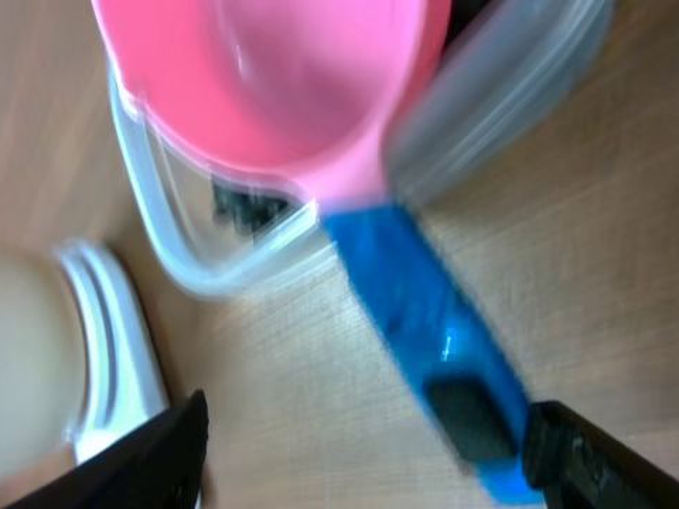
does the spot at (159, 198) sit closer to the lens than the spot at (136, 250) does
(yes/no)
yes
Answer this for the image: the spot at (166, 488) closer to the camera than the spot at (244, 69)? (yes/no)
yes
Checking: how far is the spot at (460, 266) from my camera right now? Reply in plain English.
Roughly 161 mm from the viewpoint.
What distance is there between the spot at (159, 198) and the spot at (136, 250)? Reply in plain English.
About 198 mm.
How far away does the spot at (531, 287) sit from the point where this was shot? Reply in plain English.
About 144 mm.
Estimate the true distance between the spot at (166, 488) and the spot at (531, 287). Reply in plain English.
Just about 115 mm.
